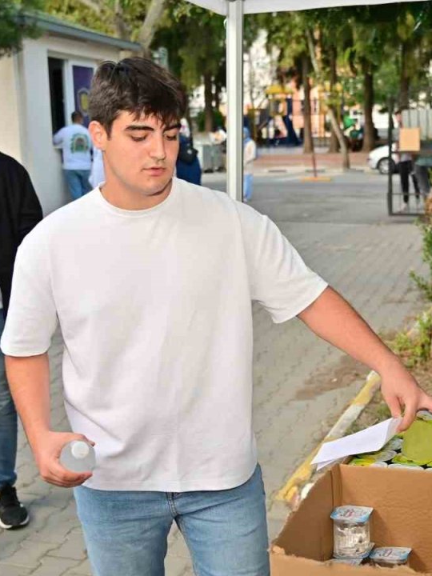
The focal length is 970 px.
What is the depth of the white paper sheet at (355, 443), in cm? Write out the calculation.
Edges: (311, 462), (396, 430)
Physical span ~ 23.8 cm
Span in pixels = sqrt((396 - 311)**2 + (462 - 430)**2) = 91 px
Depth = focal length * physical span / span in pixels = 970 * 23.8 / 91 = 253.7 cm
